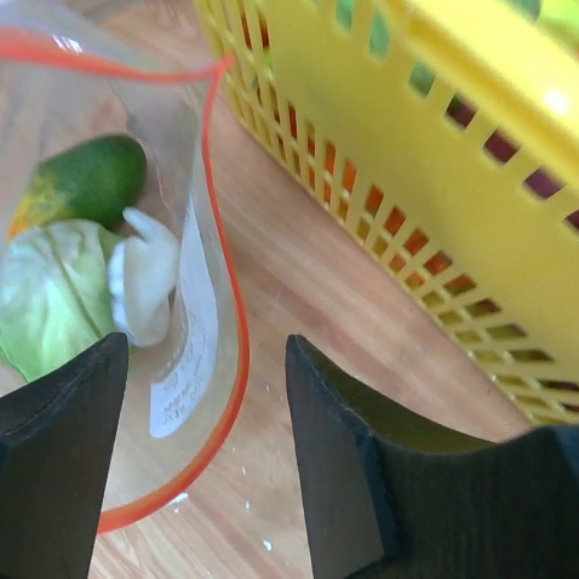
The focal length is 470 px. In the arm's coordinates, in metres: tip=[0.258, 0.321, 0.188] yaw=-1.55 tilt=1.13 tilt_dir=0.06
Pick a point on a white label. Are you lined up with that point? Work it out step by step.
White label: pixel (178, 391)
Where the gripper would land if lowered vertically: (233, 380)
Gap right in the image ≈ -0.017 m
Gap up in the image ≈ -0.012 m
Image right, in the arm's axes = (cos(yaw), sin(yaw)) = (cos(-1.55), sin(-1.55)) = (0.021, -1.000)
Image up, in the arm's axes = (-sin(yaw), cos(yaw)) = (1.000, 0.021)
Move = gap right * image right + gap up * image up = -0.017 * (0.021, -1.000) + (-0.012) * (1.000, 0.021) = (-0.012, 0.017) m
New position = tip + move = (0.258, 0.321) + (-0.012, 0.017) = (0.246, 0.338) m
Distance to move = sqrt((-0.012)^2 + 0.017^2) = 0.021 m
Lined up (within 0.02 m)? 0.021 >= 0.02, so no
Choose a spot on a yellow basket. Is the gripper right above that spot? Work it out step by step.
Yellow basket: pixel (493, 252)
Where the gripper would land if lowered vertically: (233, 380)
Gap right in the image ≈ 0.107 m
Gap up in the image ≈ 0.039 m
Image right, in the arm's axes = (cos(yaw), sin(yaw)) = (cos(-1.55), sin(-1.55)) = (0.021, -1.000)
Image up, in the arm's axes = (-sin(yaw), cos(yaw)) = (1.000, 0.021)
Move = gap right * image right + gap up * image up = 0.107 * (0.021, -1.000) + 0.039 * (1.000, 0.021) = (0.041, -0.106) m
New position = tip + move = (0.258, 0.321) + (0.041, -0.106) = (0.299, 0.215) m
Distance to move = sqrt(0.041^2 + (-0.106)^2) = 0.114 m
Lined up (within 0.02 m)? 0.114 >= 0.02, so no
